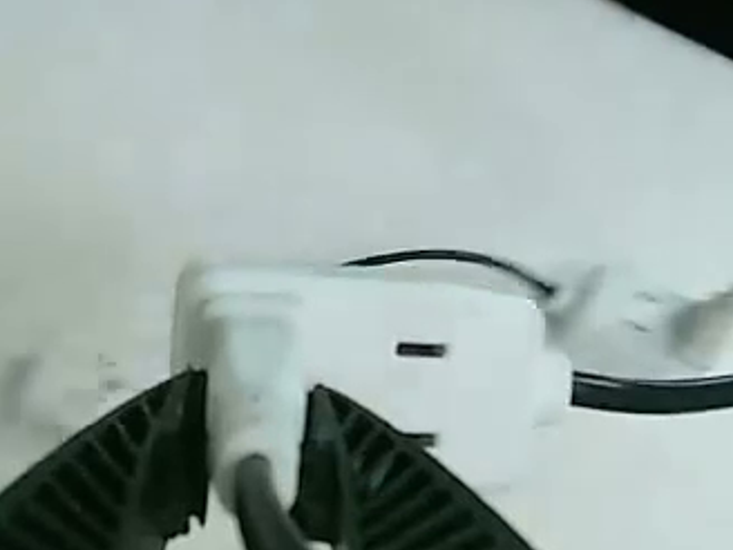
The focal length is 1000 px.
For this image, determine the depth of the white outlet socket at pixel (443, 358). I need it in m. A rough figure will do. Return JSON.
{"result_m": 0.17}
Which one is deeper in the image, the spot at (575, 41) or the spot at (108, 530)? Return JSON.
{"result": "spot at (575, 41)"}
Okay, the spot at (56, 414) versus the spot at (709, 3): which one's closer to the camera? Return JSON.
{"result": "spot at (56, 414)"}
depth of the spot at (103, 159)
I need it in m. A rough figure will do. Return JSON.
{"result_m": 0.35}
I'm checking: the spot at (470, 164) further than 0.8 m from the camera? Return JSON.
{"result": false}
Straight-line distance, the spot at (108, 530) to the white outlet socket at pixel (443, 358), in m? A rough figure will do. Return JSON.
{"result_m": 0.08}
